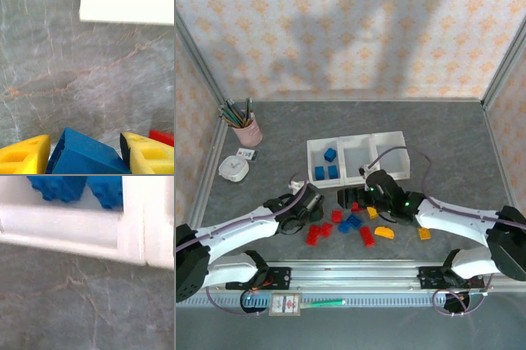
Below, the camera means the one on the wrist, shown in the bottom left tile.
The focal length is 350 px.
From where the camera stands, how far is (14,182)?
0.25 metres

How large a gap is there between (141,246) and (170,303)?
4.5cm

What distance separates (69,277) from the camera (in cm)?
24.7

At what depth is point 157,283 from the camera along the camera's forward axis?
0.22 metres

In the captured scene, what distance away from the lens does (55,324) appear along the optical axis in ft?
0.78

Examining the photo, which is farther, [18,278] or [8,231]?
[18,278]

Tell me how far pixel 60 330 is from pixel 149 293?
0.212 feet

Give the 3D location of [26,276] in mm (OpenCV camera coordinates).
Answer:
(-47, 10, 262)

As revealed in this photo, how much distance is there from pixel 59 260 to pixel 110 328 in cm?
6.5

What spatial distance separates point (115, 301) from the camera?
22.8 cm

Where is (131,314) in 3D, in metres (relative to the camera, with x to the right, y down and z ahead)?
(0.027, 0.032, 0.221)

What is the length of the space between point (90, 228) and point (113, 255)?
0.068ft

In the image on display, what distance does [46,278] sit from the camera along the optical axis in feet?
0.83

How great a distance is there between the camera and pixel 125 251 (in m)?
0.20

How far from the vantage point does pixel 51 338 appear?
0.772 ft

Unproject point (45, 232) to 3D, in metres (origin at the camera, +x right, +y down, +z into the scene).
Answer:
(-0.027, -0.020, 0.225)

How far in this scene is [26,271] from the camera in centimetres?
26.4

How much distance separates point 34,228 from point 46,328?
0.229 ft

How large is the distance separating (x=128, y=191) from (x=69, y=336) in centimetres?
10.5
